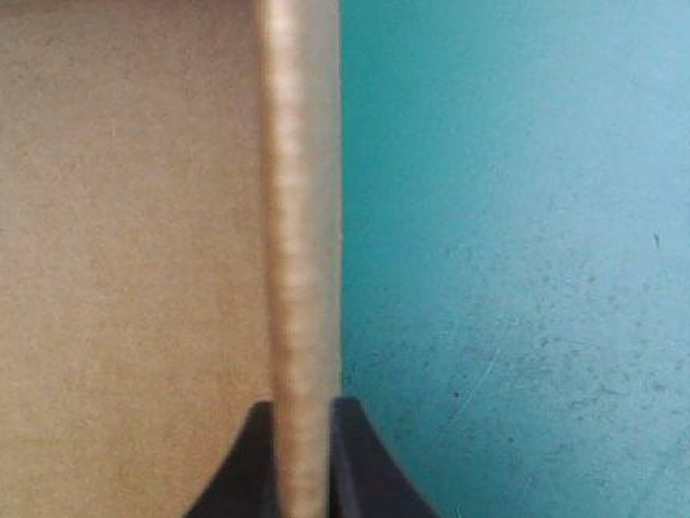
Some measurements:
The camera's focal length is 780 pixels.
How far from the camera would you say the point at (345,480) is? The depth of the point at (345,480) is 0.093 meters.
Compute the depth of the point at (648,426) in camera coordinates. The image puts the point at (648,426) at a depth of 0.350 meters.
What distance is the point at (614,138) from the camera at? As far as I can tell, the point at (614,138) is 0.402 meters from the camera.
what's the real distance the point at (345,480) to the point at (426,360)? A string stretched from the point at (345,480) to the point at (426,360) would measure 0.301 meters.
